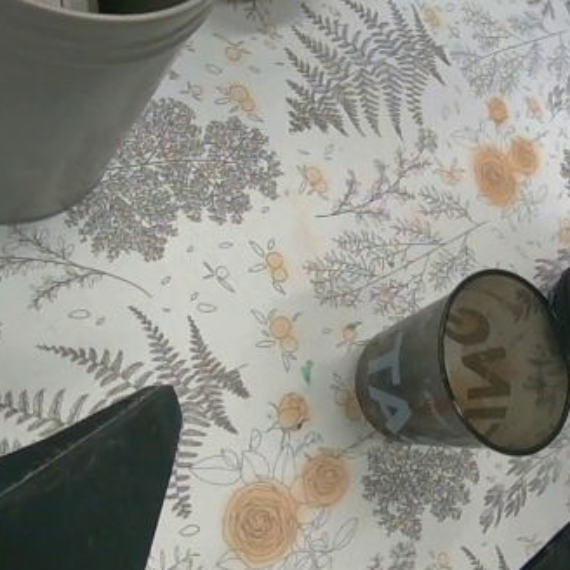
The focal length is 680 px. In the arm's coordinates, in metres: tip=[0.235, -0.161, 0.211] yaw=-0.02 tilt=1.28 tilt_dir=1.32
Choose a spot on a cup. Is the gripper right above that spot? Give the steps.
Cup: pixel (473, 371)
Going straight down, the gripper lands at: (117, 478)
Offset right in the image ≈ 0.156 m
Offset up in the image ≈ 0.059 m
Image right, in the arm's axes = (cos(yaw), sin(yaw)) = (cos(-0.02), sin(-0.02)) = (1.000, -0.020)
Image up, in the arm's axes = (-sin(yaw), cos(yaw)) = (0.020, 1.000)
Move = offset right × image right + offset up × image up = 0.156 × (1.000, -0.020) + 0.059 × (0.020, 1.000) = (0.157, 0.056) m
Goal = tip + move = (0.235, -0.161) + (0.157, 0.056) = (0.392, -0.105) m
Distance to move = √(0.157² + 0.056²) = 0.167 m
Lined up (within 0.02 m)? 0.167 ≥ 0.02, so no
